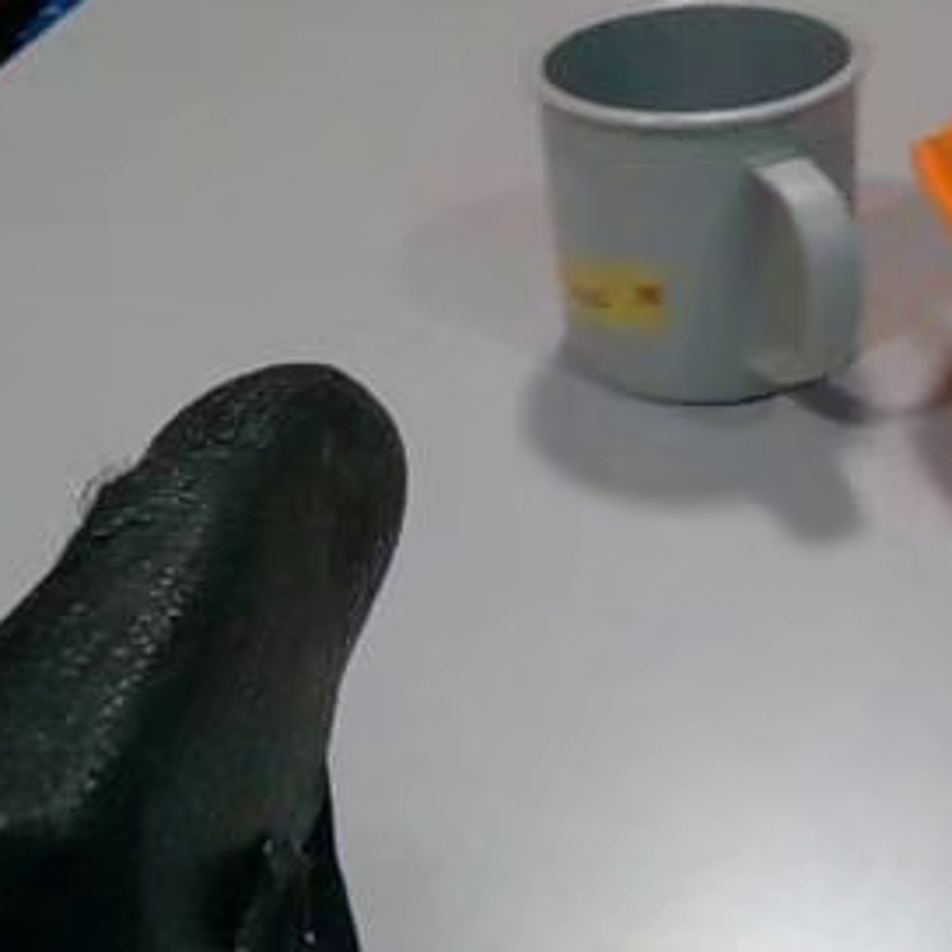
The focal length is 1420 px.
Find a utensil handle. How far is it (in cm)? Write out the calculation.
Location: (817, 215)
Opposite edges: (807, 158), (811, 379)
Span in pixels = √((811 − 807)² + (379 − 158)²) = 221 px
Physical span ≈ 4.8 cm
Distance = focal length × physical span / span in pixels = 1420 × 4.8 / 221 = 30.8 cm
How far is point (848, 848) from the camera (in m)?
0.24
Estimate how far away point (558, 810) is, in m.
0.25
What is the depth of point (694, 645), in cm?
28.1
